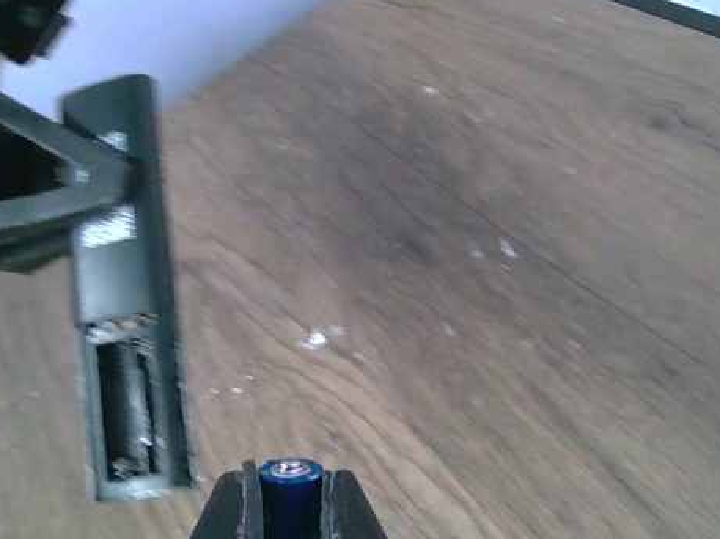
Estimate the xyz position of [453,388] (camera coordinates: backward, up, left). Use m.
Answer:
(-0.366, -0.071, -0.055)

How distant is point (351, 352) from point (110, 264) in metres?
0.215

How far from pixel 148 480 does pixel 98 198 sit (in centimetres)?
9.7

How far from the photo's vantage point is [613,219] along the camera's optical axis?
408mm

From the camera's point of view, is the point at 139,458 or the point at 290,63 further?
the point at 290,63

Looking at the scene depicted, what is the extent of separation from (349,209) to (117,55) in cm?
34.4

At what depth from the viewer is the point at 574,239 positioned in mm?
407

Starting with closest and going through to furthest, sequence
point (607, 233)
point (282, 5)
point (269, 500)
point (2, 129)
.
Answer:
1. point (269, 500)
2. point (2, 129)
3. point (607, 233)
4. point (282, 5)

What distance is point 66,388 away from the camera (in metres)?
0.442

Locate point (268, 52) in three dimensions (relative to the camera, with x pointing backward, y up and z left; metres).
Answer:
(-0.639, 0.226, 0.097)

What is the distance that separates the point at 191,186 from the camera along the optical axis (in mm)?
544

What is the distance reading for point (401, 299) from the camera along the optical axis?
413 millimetres

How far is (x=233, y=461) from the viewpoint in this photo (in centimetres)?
37.3

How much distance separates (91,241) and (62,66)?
19.27 inches

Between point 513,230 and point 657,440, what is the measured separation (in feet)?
0.526

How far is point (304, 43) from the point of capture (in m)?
0.631

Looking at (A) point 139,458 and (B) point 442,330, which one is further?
(B) point 442,330

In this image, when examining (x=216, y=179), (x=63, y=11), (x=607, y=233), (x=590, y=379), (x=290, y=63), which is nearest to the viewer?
(x=63, y=11)

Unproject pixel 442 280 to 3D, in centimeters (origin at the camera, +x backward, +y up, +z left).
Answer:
(-41.3, -0.8, -5.4)

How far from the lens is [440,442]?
34.9 cm

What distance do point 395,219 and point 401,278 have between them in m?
0.055

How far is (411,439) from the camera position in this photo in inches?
13.92

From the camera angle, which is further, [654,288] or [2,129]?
[654,288]
